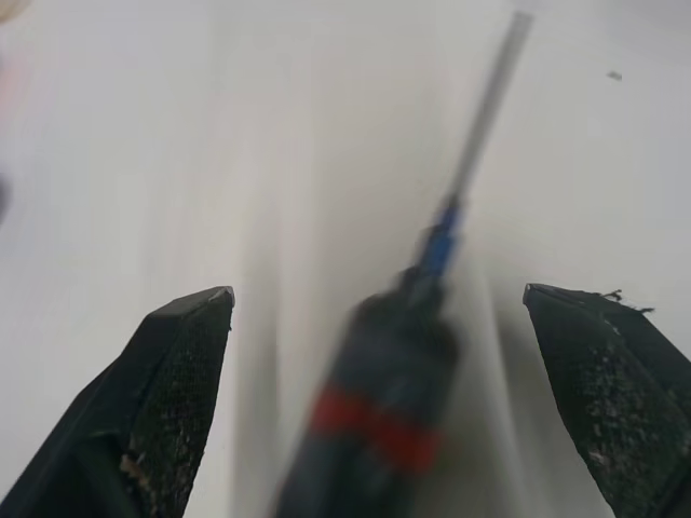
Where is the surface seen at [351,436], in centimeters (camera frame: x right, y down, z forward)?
(0.1, 3.7, 8.9)

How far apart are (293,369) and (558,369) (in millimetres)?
87

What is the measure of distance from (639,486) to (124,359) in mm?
82

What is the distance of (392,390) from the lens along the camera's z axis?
0.087 metres

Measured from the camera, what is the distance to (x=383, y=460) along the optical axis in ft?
0.283

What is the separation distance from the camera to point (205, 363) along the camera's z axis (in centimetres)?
8.4

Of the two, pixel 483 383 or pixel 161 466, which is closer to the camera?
pixel 161 466

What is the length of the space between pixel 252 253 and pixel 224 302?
0.076 meters

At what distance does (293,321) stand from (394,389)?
7.3 centimetres

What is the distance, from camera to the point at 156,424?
2.46 inches

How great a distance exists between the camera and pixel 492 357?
0.117m

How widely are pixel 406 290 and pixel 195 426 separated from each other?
6.6 cm

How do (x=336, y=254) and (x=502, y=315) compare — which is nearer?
(x=502, y=315)

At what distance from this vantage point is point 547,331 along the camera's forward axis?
0.092 metres

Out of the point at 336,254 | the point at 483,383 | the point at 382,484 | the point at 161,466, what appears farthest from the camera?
the point at 336,254

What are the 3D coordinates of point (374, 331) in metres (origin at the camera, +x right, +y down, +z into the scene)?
(0.007, 0.017, 0.099)

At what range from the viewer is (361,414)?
0.297 feet

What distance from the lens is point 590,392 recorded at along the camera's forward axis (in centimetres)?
7.6

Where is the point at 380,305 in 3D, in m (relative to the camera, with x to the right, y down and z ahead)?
(0.009, 0.012, 0.109)

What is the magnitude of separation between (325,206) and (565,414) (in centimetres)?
10.9

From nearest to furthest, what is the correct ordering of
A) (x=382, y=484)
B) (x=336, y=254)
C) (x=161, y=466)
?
(x=161, y=466) < (x=382, y=484) < (x=336, y=254)

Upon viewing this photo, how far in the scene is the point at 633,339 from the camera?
67 mm

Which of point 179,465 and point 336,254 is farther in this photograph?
point 336,254
